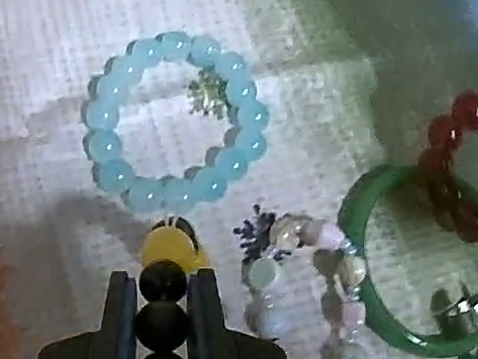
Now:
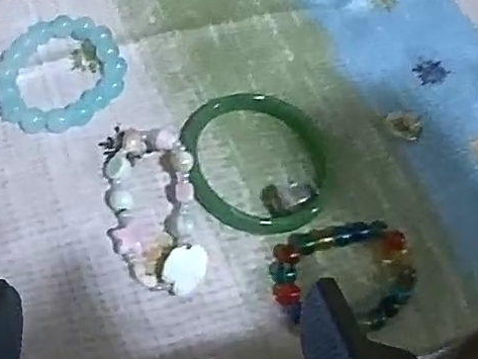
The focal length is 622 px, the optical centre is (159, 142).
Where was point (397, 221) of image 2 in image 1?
out of view
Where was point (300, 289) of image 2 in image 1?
out of view
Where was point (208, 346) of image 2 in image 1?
out of view
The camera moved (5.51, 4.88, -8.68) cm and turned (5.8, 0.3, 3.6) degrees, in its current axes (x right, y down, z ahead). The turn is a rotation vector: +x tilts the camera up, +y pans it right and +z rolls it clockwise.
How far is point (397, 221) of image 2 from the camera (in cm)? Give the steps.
Match in image 1: out of view, so can't triangulate
Depth ~ 28.5 cm
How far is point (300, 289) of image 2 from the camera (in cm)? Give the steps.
Match in image 1: out of view, so can't triangulate
Depth ~ 26.1 cm
